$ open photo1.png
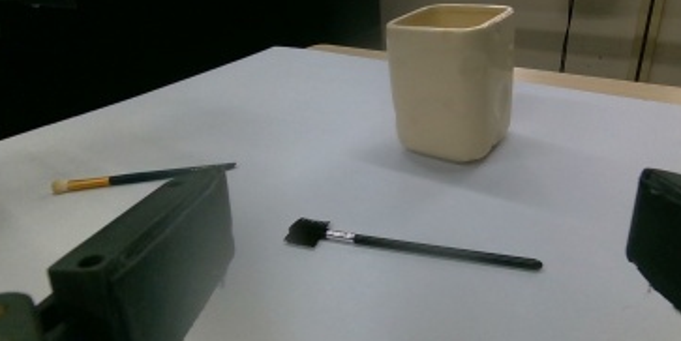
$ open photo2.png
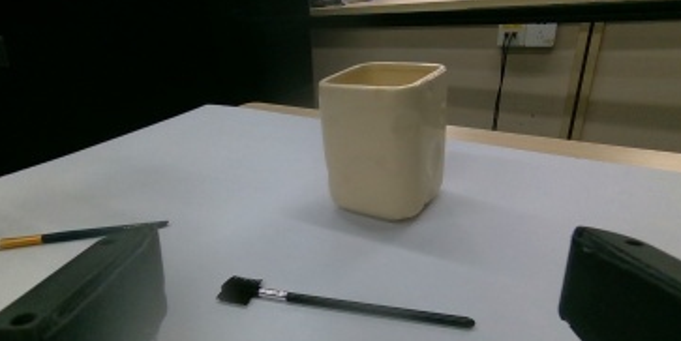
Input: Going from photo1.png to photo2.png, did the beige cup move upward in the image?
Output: no
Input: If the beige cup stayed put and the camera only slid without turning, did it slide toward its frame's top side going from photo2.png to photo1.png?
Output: no
